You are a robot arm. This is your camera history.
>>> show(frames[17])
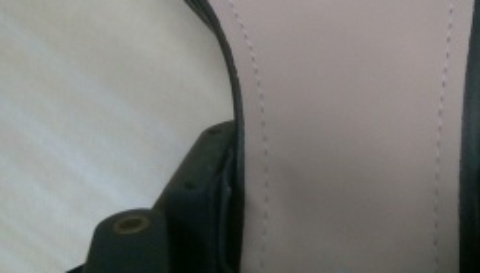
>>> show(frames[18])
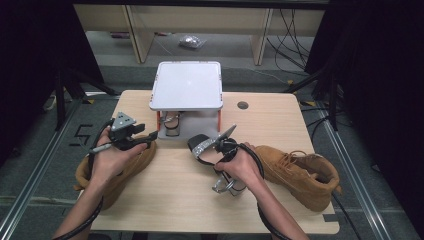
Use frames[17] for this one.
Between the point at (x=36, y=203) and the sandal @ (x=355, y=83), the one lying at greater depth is the point at (x=36, y=203).
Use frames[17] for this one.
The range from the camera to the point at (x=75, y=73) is 6.8 inches.
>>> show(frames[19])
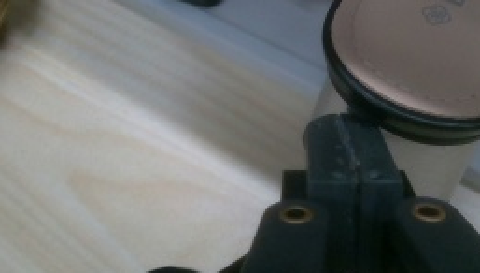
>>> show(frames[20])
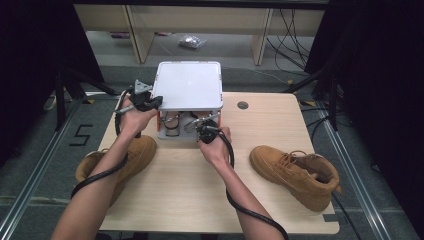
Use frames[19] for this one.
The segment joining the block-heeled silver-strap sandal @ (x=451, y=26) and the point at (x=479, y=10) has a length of 0.4 inches.
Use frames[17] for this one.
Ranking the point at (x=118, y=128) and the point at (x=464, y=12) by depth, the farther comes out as the point at (x=118, y=128).
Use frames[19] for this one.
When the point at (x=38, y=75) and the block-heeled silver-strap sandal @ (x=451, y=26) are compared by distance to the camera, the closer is the block-heeled silver-strap sandal @ (x=451, y=26).
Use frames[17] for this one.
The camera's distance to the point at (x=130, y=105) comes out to 6.7 inches.
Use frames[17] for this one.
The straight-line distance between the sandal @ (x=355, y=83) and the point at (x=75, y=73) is 5.4 inches.
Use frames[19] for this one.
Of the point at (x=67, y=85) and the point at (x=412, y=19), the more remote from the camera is the point at (x=67, y=85).
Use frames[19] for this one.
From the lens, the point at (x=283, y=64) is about 6.6 inches away.
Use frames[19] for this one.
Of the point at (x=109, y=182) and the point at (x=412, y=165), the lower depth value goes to the point at (x=412, y=165).
